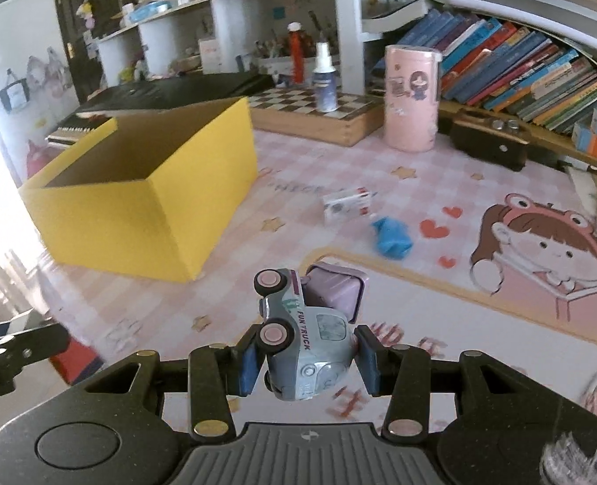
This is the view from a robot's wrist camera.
<question>Would the spot at (562, 308) be farther from the viewpoint than the spot at (279, 146)? True or false?</question>
<answer>false</answer>
<question>Which is closest to the camera between the spot at (345, 138) and the spot at (404, 336)?</question>
<answer>the spot at (404, 336)</answer>
<question>When you look at this photo, can you tell me which of the two, the spot at (395, 335) or the spot at (46, 162), is positioned farther away from the camera that took it?</question>
<answer>the spot at (46, 162)</answer>
<question>Find the distance between the spot at (395, 335) and the spot at (279, 146).</question>
<answer>38.0 cm</answer>
<question>What is the distance between the spot at (404, 336) and the spot at (46, 162), measured point to point?</question>
<answer>259.8 cm</answer>
<question>How far is the spot at (399, 173) from me, looking through this camera?</question>
<answer>42.5 cm</answer>
<question>The spot at (399, 173) and the spot at (345, 138): distance?</question>
<answer>11.4 cm</answer>
